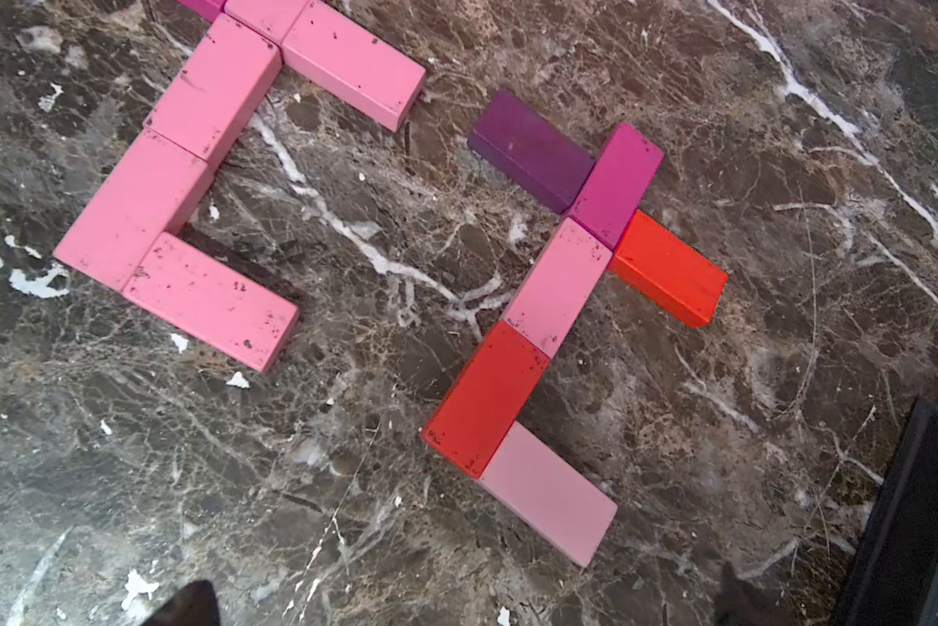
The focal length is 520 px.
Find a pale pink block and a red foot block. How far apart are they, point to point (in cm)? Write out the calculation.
Pale pink block: pixel (528, 477), depth ≈ 22.9 cm
Red foot block: pixel (467, 428), depth ≈ 22.6 cm
Gap across the image ≈ 3.4 cm
Depth gap = 22.9 − 22.6 = 0.3 cm
Straight-line distance = √(gap across the image² + depth gap²) = √(3.4² + 0.3²) = 3.4 cm
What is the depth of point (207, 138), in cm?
22.1
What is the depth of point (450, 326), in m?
0.247
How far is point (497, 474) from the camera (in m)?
0.226
